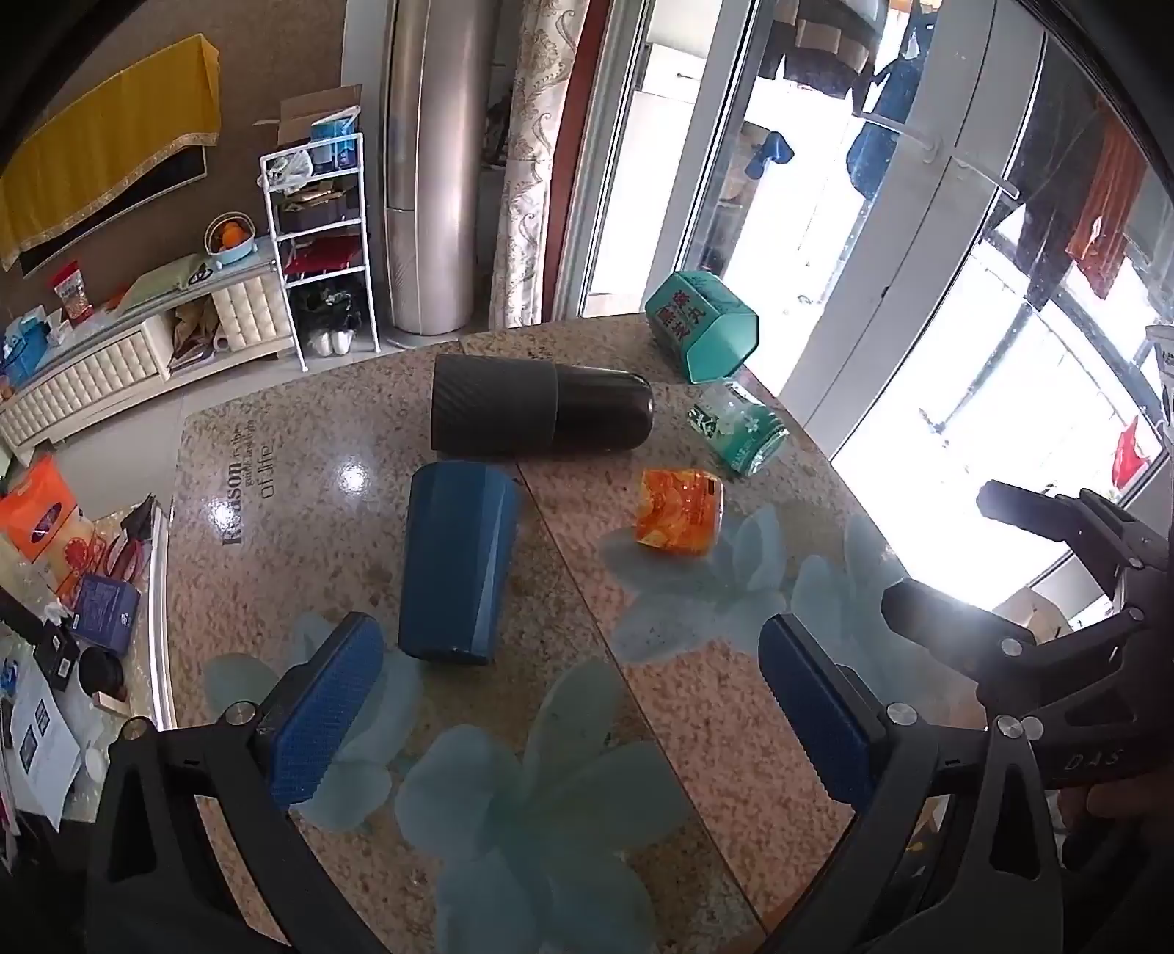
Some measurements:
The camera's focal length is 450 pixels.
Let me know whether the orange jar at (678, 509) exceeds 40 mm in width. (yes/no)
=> yes
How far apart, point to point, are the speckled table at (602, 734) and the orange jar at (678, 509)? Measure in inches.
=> 6.2
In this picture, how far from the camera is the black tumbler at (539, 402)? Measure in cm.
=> 32.7
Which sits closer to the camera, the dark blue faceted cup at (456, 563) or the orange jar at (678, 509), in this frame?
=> dark blue faceted cup
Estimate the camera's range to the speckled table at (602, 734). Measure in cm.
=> 25.7
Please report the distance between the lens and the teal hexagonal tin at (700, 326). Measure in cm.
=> 41.9
